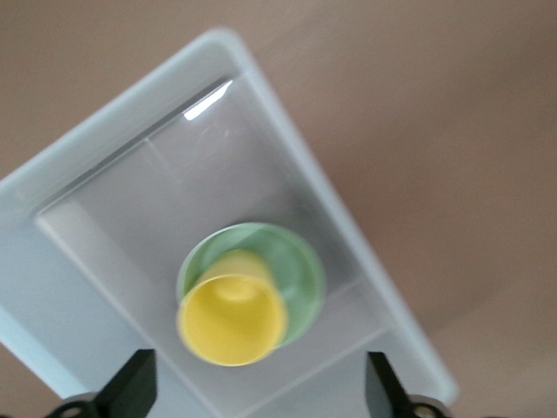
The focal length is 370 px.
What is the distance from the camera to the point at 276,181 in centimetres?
33.3

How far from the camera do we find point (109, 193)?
0.329 meters

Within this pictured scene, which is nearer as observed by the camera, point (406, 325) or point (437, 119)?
point (406, 325)

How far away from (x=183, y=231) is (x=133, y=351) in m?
0.125

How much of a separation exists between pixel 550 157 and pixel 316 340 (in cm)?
28.7

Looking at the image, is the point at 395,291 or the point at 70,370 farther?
the point at 395,291

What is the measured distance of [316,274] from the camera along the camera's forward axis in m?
0.330

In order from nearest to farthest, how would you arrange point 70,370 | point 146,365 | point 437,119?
point 146,365
point 70,370
point 437,119

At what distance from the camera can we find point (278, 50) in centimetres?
30.6

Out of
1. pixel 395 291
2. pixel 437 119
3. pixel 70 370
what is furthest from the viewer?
pixel 395 291

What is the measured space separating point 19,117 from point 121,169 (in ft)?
0.295

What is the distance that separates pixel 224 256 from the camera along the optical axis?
1.046 feet

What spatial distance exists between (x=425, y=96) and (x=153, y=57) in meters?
0.232

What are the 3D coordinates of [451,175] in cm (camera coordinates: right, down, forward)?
(16.1, -3.1, 33.9)

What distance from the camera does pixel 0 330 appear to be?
9.55 inches

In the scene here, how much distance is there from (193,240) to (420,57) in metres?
0.257

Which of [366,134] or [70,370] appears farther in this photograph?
[366,134]

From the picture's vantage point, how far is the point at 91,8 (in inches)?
11.52

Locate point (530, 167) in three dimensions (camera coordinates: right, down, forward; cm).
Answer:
(23.8, -3.9, 34.1)

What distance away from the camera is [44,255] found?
315 mm

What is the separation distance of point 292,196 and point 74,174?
0.183 m

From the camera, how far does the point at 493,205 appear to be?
34.9 centimetres

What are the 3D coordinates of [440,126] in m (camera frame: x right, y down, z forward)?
(0.145, -0.073, 0.328)
